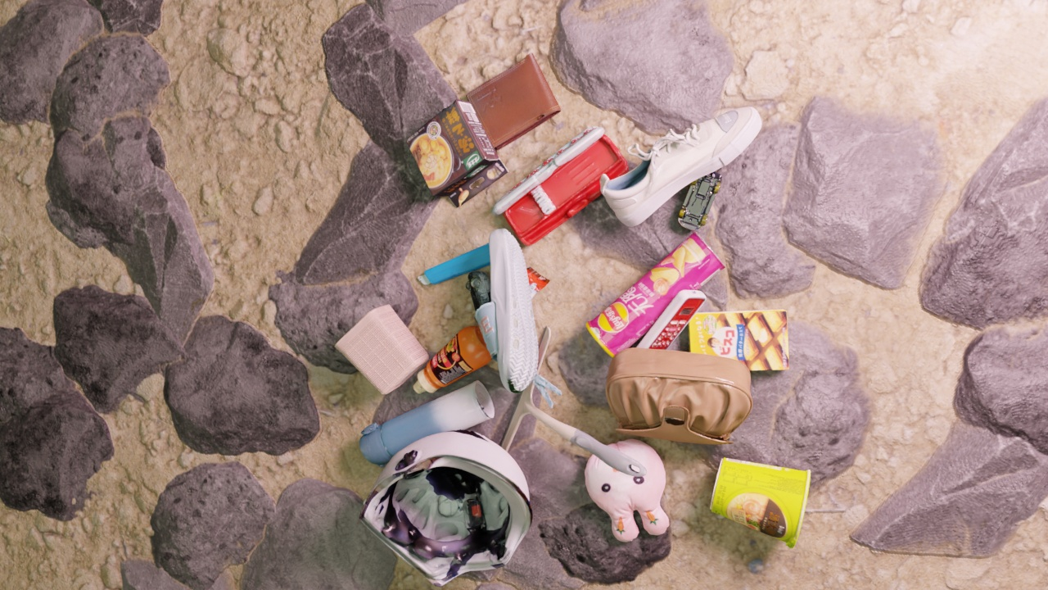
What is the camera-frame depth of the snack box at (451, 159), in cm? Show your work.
Edges: (434, 116), (475, 194)
Physical size parallel to the image plane ~ 13.6 cm
Size in pixels = sqrt((475 - 434)**2 + (194 - 116)**2) = 88 px
Focal length ~ 750 px
Depth = focal length * physical size / size in pixels = 750 * 13.6 / 88 = 115.9 cm
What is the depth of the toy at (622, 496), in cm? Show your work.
Edges: (628, 438), (628, 542)
Physical size parallel to the image plane ~ 15.6 cm
Size in pixels = 542 - 438 = 104 px
Depth = focal length * physical size / size in pixels = 750 * 15.6 / 104 = 112.5 cm
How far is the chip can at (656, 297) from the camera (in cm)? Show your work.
Edges: (598, 344), (711, 248)
Physical size parallel to the image plane ~ 21.8 cm
Size in pixels = sqrt((711 - 598)**2 + (344 - 248)**2) = 148 px
Depth = focal length * physical size / size in pixels = 750 * 21.8 / 148 = 110.5 cm
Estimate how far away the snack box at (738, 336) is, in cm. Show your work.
Edges: (689, 343), (788, 339)
Physical size parallel to the image plane ~ 14.5 cm
Size in pixels = sqrt((788 - 689)**2 + (343 - 339)**2) = 99 px
Depth = focal length * physical size / size in pixels = 750 * 14.5 / 99 = 109.8 cm
